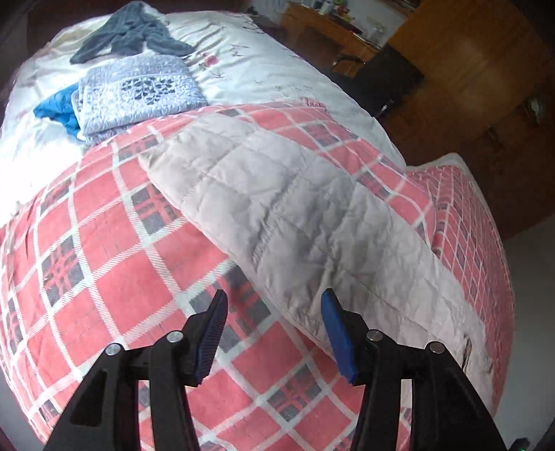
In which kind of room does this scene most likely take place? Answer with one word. Bedroom
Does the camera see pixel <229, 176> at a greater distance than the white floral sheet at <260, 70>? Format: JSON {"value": false}
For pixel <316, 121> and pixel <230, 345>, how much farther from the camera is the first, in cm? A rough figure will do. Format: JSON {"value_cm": 16}
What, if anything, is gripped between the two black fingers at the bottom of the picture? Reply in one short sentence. Nothing is gripped between the fingers.
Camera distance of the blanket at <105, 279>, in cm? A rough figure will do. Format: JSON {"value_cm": 11}
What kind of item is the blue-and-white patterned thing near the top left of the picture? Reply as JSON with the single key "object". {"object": "folded cloth"}
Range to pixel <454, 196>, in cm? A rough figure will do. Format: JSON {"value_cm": 45}
